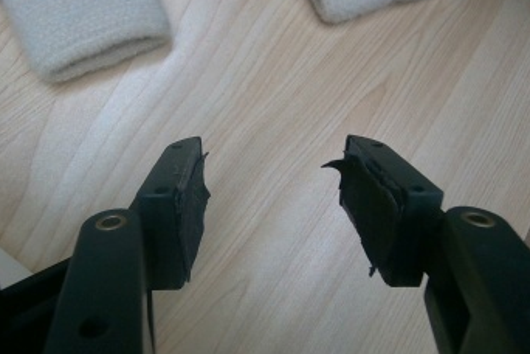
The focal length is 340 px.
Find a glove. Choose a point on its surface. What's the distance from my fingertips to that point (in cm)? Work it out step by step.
Where the fingertips would meet: at (266, 154), depth ≈ 10.8 cm
Glove: at (86, 25), depth ≈ 16.7 cm
Forward = object depth − fingertip depth = 16.7 − 10.8 = 5.9 cm
Right of the fingertips ≈ -8.7 cm
Down from the fingertips ≈ -6.7 cm
Distance = √(forward² + right² + down²) = √(5.9² + (-8.7)² + (-6.7)²) = 12.5 cm
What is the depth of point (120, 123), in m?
0.178
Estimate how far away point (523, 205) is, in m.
0.207
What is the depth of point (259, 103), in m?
0.193
